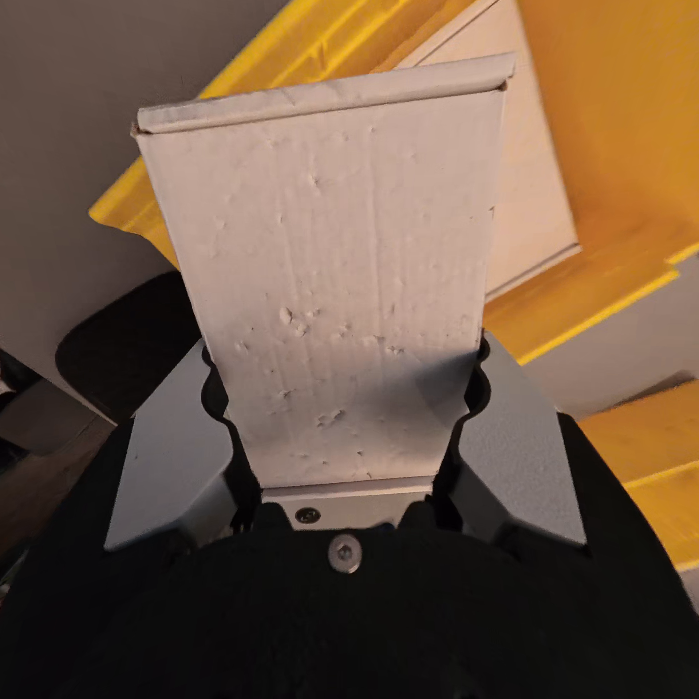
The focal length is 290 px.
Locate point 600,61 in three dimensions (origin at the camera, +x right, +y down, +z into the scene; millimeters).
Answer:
(143, -164, 167)

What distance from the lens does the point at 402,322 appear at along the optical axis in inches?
4.19

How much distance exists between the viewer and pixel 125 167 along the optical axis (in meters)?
0.220

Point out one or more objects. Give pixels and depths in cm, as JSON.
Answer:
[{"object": "yellow bin", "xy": [605, 113], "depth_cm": 18.2}, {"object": "white mailer box", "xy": [325, 245], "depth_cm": 9.5}]

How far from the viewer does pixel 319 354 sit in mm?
112

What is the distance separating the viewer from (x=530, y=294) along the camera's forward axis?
224 millimetres

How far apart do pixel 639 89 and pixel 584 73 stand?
0.115 ft

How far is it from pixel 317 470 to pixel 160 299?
0.205 meters

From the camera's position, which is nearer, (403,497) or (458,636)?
(458,636)

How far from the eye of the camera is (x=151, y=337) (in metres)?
0.260

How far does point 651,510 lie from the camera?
427mm

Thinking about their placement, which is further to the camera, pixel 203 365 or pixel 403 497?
pixel 403 497

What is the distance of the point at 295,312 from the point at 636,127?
0.232 metres

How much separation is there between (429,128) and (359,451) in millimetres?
122

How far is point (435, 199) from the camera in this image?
0.089m

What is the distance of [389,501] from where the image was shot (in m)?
0.404

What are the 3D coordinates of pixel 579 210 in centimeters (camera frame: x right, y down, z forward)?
(18.8, -11.4, 24.1)
